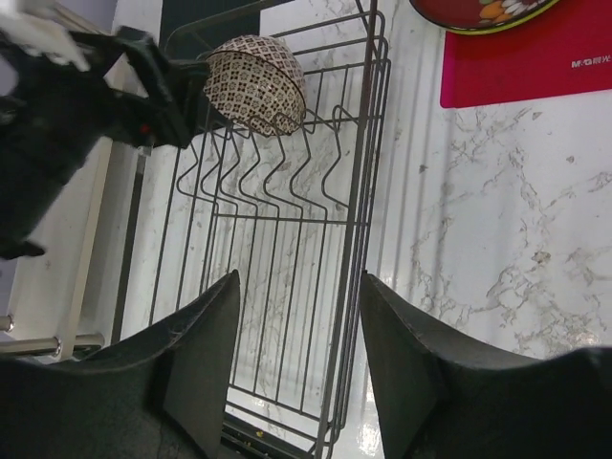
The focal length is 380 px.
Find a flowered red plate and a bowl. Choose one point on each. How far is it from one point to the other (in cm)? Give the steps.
Flowered red plate: pixel (462, 16), depth ≈ 34.2 cm
Bowl: pixel (255, 86), depth ≈ 35.6 cm
Offset across the image ≈ 20.2 cm
Depth offset = 35.6 - 34.2 = 1.4 cm
Total distance = sqrt(offset across the image^2 + depth offset^2) = sqrt(20.2^2 + 1.4^2) = 20.2 cm
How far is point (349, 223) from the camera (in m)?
0.384
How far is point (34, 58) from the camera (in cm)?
22.9
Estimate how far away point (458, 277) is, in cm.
33.0
